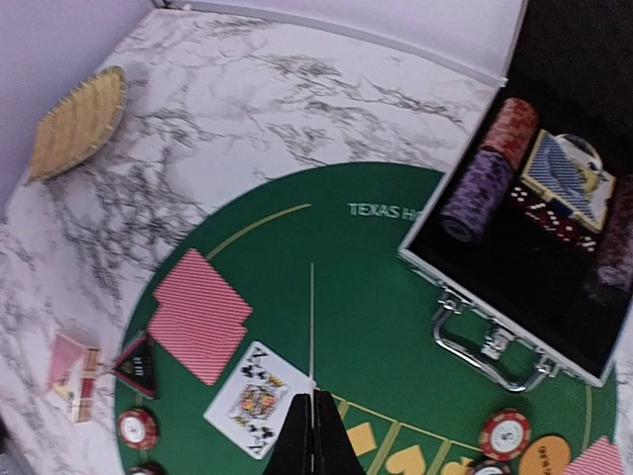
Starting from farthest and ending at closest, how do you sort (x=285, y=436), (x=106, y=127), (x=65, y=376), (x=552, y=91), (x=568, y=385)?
(x=106, y=127) > (x=65, y=376) > (x=552, y=91) > (x=568, y=385) > (x=285, y=436)

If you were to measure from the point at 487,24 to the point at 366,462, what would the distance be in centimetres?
41.1

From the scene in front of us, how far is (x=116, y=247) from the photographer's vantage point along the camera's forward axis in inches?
12.90

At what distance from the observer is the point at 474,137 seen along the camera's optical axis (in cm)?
26.6

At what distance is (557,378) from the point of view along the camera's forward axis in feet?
0.714

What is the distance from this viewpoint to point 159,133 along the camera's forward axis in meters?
0.367

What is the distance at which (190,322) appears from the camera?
286 millimetres

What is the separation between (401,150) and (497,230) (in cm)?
11.7

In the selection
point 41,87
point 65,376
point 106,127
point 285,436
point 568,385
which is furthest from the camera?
point 41,87

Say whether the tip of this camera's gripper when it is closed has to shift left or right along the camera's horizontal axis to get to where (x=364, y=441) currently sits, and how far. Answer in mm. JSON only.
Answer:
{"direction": "right", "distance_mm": 43}

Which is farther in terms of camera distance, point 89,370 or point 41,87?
point 41,87

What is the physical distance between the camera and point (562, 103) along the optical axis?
240 mm

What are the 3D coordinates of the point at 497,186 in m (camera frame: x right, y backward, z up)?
(0.152, -0.242, 0.039)

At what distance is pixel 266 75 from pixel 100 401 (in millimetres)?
402

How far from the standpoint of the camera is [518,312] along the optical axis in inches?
8.69

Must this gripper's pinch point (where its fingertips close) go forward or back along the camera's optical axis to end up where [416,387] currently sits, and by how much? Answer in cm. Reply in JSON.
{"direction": "forward", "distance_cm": 14.7}

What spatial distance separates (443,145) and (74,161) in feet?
1.366

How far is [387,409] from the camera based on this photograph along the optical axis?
0.239 metres

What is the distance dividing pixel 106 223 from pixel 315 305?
0.833 ft

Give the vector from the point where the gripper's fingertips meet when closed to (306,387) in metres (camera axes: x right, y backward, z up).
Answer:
(-0.003, -0.161, -0.070)

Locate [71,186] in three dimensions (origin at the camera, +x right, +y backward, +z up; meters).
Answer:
(-0.312, -0.371, 0.064)

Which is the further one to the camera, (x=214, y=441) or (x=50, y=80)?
(x=50, y=80)

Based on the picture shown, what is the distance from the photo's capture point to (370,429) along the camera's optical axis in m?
0.235

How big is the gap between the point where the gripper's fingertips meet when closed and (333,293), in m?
0.183

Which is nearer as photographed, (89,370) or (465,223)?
(465,223)

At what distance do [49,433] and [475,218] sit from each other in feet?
1.630

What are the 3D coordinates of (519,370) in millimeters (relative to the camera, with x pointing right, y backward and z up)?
(173, -227, -111)
